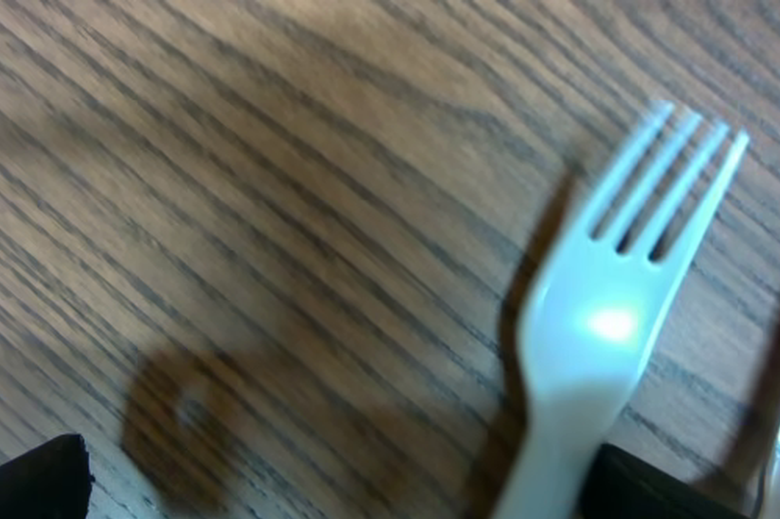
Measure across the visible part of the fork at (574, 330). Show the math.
Real size: about 2.5 cm
Endpoints: (522, 306), (644, 363)
Apparent size = sqrt((644 - 522)^2 + (363 - 306)^2) = 135 px
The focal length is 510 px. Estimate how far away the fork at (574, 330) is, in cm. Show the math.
Depth = focal length * real size / apparent size = 510 * 2.5 / 135 = 9.4 cm
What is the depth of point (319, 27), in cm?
10.0
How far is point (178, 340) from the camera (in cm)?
10.4
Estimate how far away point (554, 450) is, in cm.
9.9
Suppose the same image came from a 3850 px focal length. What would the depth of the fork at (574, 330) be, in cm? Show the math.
Depth = focal length * real size / apparent size = 3850 * 2.5 / 135 = 71.3 cm
